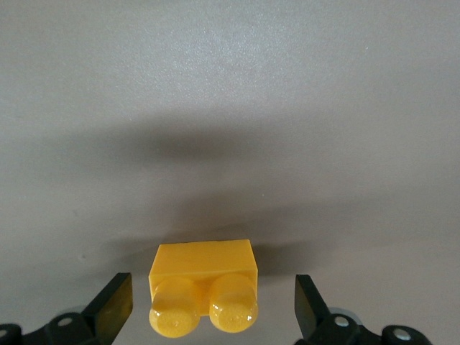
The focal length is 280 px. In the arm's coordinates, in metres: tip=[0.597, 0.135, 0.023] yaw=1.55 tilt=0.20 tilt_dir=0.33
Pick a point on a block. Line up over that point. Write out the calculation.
Block: pixel (198, 279)
Where the gripper would land: (214, 274)
Error right in the image ≈ -0.010 m
Error up in the image ≈ -0.003 m
Image right, in the arm's axes = (cos(yaw), sin(yaw)) = (cos(1.55), sin(1.55)) = (0.021, 1.000)
Image up, in the arm's axes = (-sin(yaw), cos(yaw)) = (-1.000, 0.021)
Move = error right × image right + error up × image up = -0.010 × (0.021, 1.000) + (-0.003) × (-1.000, 0.021) = (0.003, -0.010) m
New position = tip + move = (0.597, 0.135) + (0.003, -0.010) = (0.600, 0.125) m
Distance to move = √(0.003² + (-0.010)²) = 0.010 m
Already lined up (within 0.02 m)? 0.010 < 0.02, so yes
